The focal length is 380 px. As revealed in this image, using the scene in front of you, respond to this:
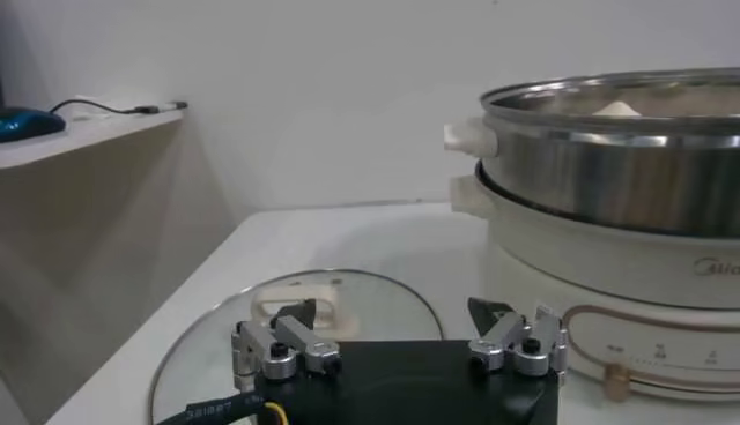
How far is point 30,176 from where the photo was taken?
2.510 feet

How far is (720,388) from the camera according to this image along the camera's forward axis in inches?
10.59

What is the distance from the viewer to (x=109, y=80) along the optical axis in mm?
682

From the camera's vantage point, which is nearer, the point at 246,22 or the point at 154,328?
the point at 154,328

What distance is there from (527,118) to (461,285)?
24.6 cm

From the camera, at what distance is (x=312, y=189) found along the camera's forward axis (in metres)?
0.730

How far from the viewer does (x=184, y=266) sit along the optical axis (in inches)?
32.49

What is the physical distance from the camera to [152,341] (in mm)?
424

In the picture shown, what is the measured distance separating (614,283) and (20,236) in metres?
1.100

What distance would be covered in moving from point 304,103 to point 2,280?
2.778 feet

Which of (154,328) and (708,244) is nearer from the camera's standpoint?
(708,244)

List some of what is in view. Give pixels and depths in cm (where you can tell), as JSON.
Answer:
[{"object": "glass lid", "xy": [347, 295]}, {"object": "steamer", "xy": [613, 162], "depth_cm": 23.8}]

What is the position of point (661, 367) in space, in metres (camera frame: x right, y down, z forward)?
(0.210, 0.111, 0.274)

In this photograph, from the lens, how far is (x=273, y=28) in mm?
621

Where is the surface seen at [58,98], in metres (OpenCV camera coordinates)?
(-0.591, -0.220, 0.704)

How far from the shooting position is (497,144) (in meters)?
0.323

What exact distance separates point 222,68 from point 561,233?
0.610 meters

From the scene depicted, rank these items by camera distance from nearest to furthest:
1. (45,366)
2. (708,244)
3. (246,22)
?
1. (708,244)
2. (246,22)
3. (45,366)
